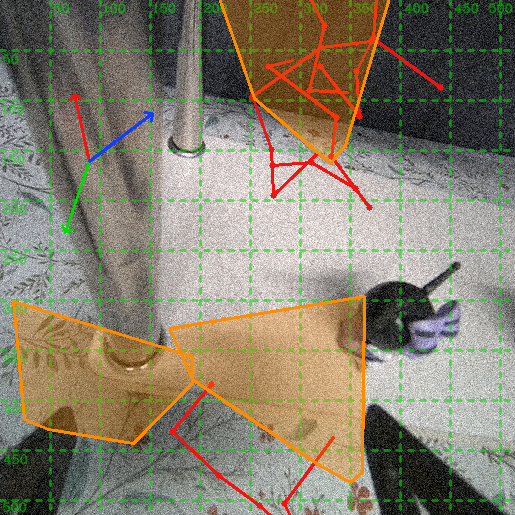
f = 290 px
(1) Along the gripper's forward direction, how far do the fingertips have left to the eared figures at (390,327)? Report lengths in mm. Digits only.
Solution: 42
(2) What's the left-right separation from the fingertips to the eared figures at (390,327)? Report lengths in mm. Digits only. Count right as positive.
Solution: 79
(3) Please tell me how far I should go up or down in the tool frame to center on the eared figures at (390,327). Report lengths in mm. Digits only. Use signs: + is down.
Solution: -2
